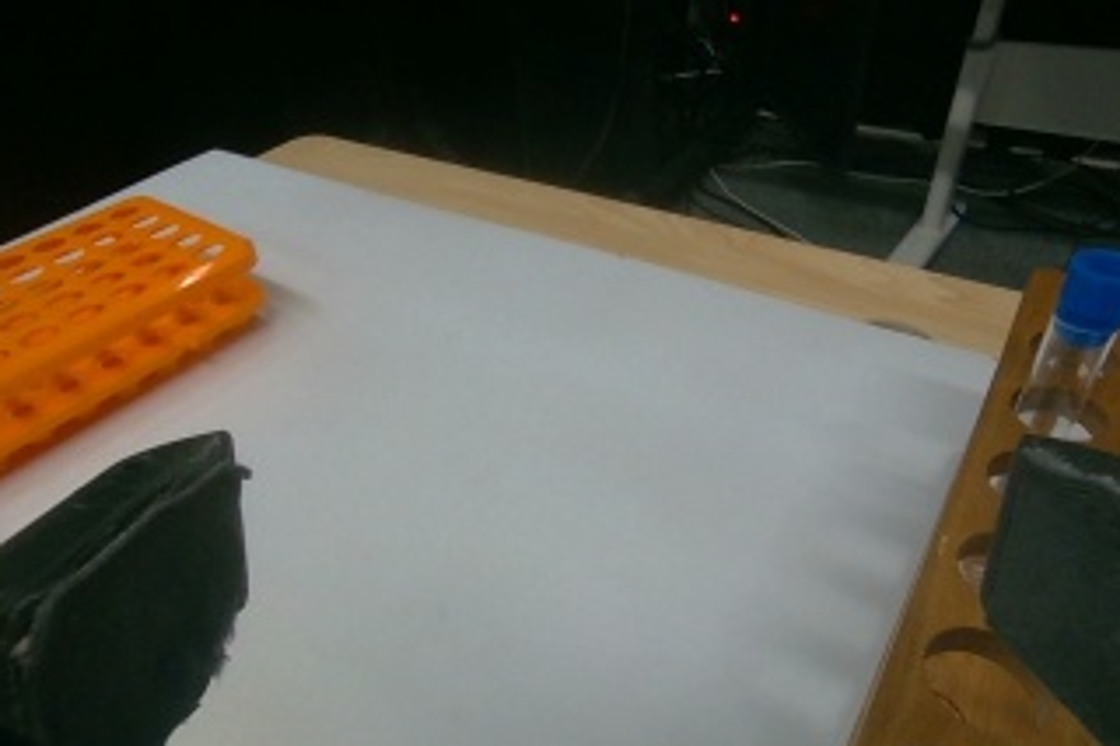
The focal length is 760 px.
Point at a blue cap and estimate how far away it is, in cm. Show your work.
Pixel: (1111, 274)
Opposite edges: (1074, 342), (1118, 254)
Span in the image = sqrt((1118 - 1074)**2 + (342 - 254)**2) = 98 px
Actual span ~ 2.2 cm
Depth = focal length * actual span / span in the image = 760 * 2.2 / 98 = 17.1 cm
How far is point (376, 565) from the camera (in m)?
0.288
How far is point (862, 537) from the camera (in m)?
0.278
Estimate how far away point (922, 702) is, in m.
0.142
